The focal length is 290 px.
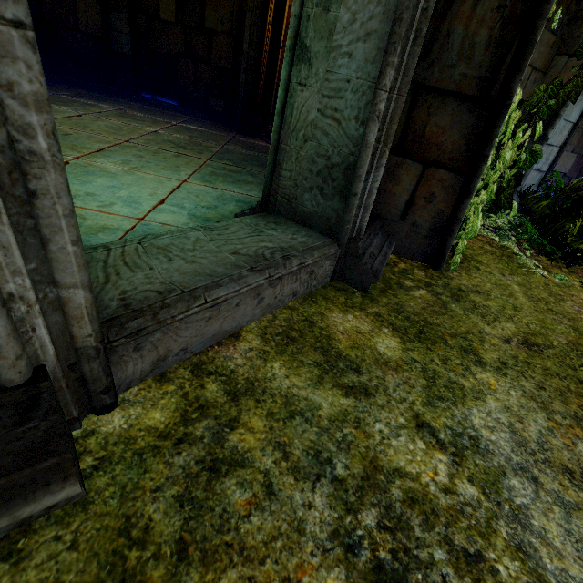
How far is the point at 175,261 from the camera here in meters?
1.50

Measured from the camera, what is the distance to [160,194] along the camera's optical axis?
281cm

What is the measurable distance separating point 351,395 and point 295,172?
1542 mm

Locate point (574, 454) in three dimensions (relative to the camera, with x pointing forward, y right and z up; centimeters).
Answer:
(142, 138, -79)

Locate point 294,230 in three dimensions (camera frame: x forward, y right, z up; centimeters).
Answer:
(215, 2, 45)

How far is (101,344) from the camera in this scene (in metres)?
0.98

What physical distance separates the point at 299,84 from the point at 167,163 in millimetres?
2406

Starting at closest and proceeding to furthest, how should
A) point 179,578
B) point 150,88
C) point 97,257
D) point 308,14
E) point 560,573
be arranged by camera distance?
1. point 179,578
2. point 560,573
3. point 97,257
4. point 308,14
5. point 150,88

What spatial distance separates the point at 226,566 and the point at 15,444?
2.25 ft

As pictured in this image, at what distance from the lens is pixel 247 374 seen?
1.42m

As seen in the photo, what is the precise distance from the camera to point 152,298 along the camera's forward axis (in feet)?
4.08

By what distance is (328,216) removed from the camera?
82.9 inches

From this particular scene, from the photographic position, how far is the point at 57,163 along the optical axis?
26.7 inches

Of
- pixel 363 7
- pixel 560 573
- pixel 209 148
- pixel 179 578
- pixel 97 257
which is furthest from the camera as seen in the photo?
pixel 209 148

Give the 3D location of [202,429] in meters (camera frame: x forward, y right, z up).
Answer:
(1.16, -0.35, -0.55)

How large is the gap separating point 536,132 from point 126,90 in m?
8.87

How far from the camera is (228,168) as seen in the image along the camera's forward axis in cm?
401

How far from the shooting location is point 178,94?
733cm

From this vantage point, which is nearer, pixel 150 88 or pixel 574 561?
pixel 574 561

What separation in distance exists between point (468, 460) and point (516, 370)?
88 cm

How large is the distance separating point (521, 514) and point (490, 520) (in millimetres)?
158

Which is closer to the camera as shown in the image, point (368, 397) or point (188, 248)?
point (368, 397)

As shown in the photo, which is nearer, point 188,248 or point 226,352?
point 226,352
